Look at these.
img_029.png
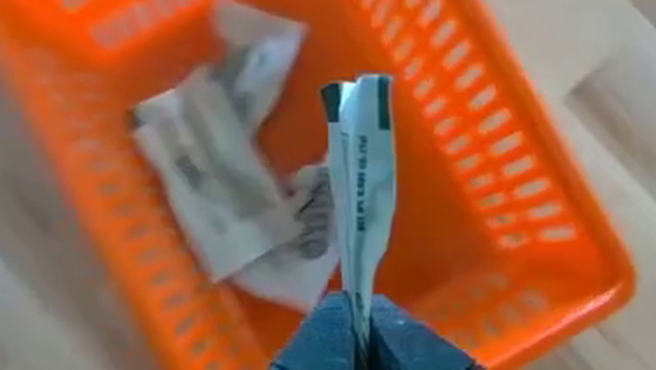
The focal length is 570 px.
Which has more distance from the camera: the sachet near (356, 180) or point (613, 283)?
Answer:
Point (613, 283).
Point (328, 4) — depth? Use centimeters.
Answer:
That's 19.9 cm.
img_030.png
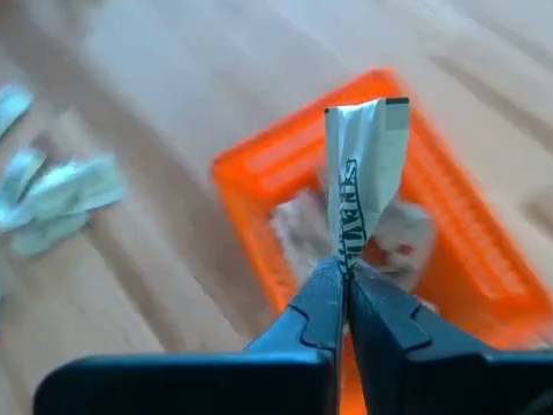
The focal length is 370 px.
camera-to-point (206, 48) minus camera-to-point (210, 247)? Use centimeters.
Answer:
Point (206, 48) sits 4.4 cm further back.
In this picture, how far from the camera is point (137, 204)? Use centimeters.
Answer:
The camera is 28.3 cm from point (137, 204).
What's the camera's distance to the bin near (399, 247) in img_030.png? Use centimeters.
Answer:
21.4 cm or so.
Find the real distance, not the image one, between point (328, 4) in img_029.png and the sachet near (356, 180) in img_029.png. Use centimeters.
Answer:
About 12.2 cm apart.
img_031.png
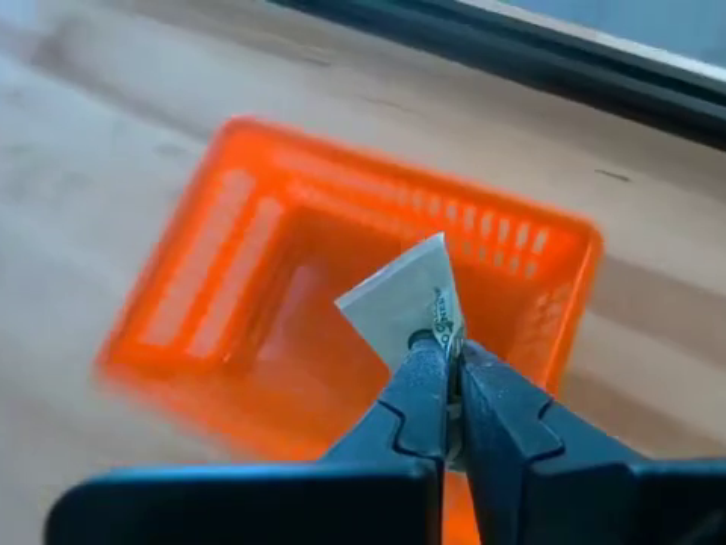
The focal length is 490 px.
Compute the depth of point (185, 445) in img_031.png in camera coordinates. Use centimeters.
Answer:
About 22.5 cm.
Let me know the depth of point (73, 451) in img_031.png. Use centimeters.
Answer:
It's about 23.6 cm away.
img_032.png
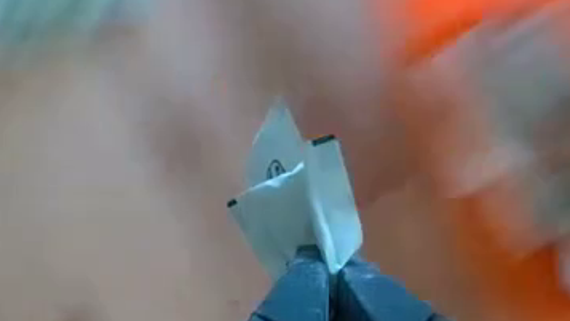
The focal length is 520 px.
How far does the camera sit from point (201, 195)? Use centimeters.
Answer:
I'd say 22.4 cm.
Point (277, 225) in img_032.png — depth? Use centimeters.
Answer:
It's roughly 11.8 cm from the lens.
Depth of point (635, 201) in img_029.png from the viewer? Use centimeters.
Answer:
Somewhere near 19.9 cm.
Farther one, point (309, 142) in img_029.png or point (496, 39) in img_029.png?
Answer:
Point (309, 142) in img_029.png is deeper.
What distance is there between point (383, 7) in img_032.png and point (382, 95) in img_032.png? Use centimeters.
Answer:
Close to 4.5 cm.
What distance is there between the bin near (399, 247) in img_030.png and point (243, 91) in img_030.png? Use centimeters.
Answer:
That's roughly 16.4 cm.
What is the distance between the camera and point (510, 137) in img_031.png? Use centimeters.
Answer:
Somewhere near 23.3 cm.
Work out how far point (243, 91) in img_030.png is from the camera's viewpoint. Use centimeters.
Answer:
28.7 cm from the camera.
